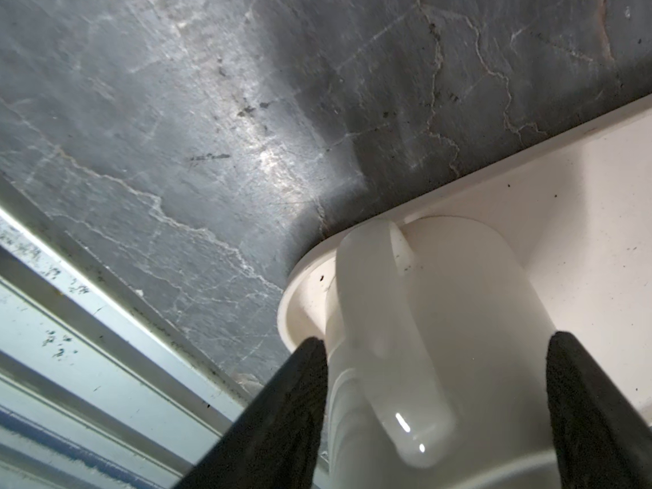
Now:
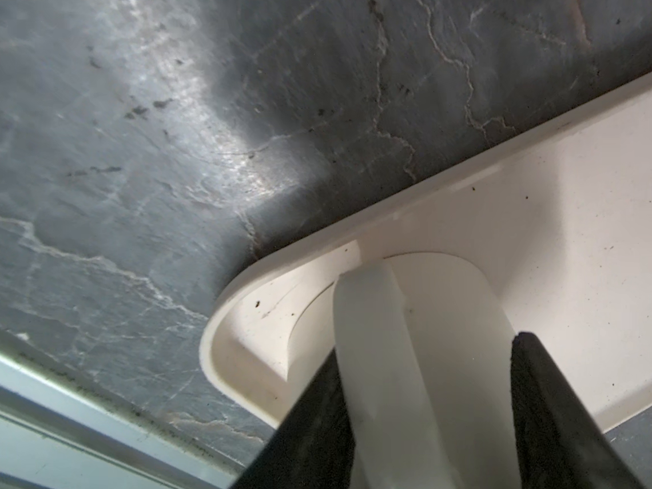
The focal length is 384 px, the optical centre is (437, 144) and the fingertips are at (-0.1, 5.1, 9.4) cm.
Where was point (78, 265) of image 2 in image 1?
[187, 234]
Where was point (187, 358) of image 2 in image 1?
[259, 324]
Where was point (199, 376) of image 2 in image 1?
[269, 341]
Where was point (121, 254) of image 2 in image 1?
[220, 227]
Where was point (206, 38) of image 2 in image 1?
[304, 53]
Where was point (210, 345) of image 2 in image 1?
[285, 312]
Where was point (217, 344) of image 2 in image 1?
[289, 312]
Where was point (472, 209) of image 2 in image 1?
[507, 203]
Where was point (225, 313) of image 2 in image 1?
[297, 284]
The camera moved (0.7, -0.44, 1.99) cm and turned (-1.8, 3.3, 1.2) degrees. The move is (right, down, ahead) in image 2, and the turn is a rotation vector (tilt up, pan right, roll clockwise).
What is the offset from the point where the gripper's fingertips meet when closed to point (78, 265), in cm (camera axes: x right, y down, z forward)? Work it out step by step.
Match in image 1: (187, 234)
Lens distortion: small
Without the rotation = (187, 234) rotated by (1.8, -3.3, -1.2) degrees = (158, 230)
Shift in x = 158 - 78 = 80 px
Pixels from centre = 158 - 437 = -279 px
Depth = (focal length * move right - pixels from centre * move ahead) / shift = (384 * 0.7 - (-279) * 1.99) / 80 = (268.8 - (-555.21)) / 80 = 824.01 / 80 = 10.3 cm
Right of the camera ≈ -9.7 cm
Down from the camera ≈ 3.1 cm
From the fingertips = (right, down, depth) - fingertips = (-9.7, 3.1, 10.3) - (-0.1, 5.1, 9.4) = (-9.6, -2.0, 0.9) cm
Would closing now pinch that exact spot? no
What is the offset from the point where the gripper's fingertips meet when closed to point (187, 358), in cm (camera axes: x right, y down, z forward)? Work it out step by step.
Match in image 1: (259, 324)
Lens distortion: small
Without the rotation = (259, 324) rotated by (1.8, -3.3, -1.2) degrees = (238, 318)
Shift in x = 238 - 187 = 51 px
Pixels from centre = 238 - 437 = -199 px
Depth = (focal length * move right - pixels from centre * move ahead) / shift = (384 * 0.7 - (-199) * 1.99) / 51 = (268.8 - (-396.01)) / 51 = 664.81 / 51 = 13.0 cm
Right of the camera ≈ -8.5 cm
Down from the camera ≈ 6.8 cm
From the fingertips = (right, down, depth) - fingertips = (-8.5, 6.8, 13.0) - (-0.1, 5.1, 9.4) = (-8.4, 1.7, 3.6) cm
Would closing now pinch that exact spot? no
